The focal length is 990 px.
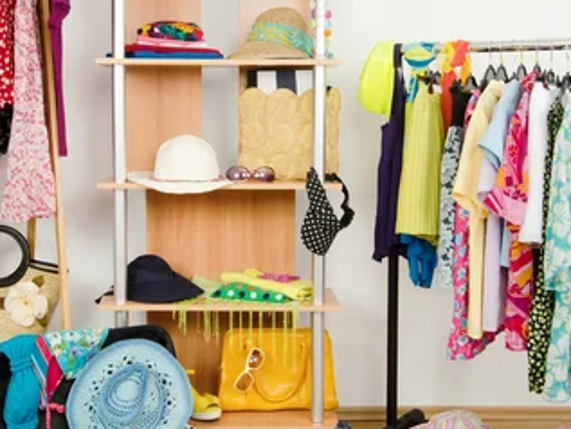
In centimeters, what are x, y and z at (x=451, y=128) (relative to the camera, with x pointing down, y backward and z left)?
(-27, -312, -51)

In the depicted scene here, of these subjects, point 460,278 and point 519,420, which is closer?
point 460,278

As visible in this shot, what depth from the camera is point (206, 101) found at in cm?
366

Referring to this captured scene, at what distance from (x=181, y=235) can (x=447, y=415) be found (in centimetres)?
110

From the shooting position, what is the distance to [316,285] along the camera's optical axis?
324 centimetres

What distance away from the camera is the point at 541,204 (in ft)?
9.22

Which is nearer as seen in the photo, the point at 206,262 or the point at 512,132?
the point at 512,132

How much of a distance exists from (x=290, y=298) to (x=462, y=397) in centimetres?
101

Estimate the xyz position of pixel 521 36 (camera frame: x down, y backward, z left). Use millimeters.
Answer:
(-667, -3776, -884)

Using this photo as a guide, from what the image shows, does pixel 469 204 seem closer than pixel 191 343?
Yes

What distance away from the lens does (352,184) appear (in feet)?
12.5

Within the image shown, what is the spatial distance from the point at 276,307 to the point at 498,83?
984 millimetres

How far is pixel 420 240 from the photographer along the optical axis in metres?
3.32

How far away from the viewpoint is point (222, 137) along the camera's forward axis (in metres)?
3.68

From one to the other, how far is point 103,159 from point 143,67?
45 centimetres

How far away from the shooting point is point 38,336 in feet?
10.0

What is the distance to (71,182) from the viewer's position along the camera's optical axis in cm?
371

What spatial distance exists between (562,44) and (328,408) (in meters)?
1.39

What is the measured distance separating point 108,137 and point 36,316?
77 cm

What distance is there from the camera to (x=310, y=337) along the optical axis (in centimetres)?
339

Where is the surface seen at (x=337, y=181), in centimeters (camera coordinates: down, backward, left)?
(-11, -324, -17)
